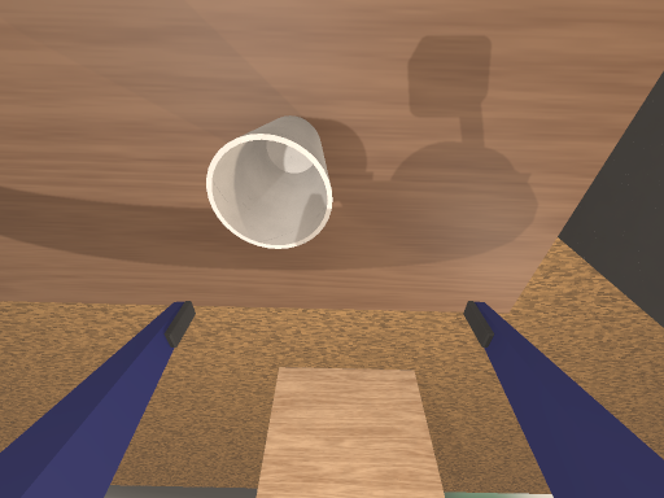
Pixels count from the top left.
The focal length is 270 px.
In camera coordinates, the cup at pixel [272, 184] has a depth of 23.1cm.
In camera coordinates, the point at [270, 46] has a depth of 20.1cm.
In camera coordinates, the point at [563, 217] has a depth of 28.5cm.
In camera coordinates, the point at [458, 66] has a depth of 20.7cm.
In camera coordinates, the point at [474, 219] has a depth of 28.8cm.
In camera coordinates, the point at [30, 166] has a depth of 25.9cm.
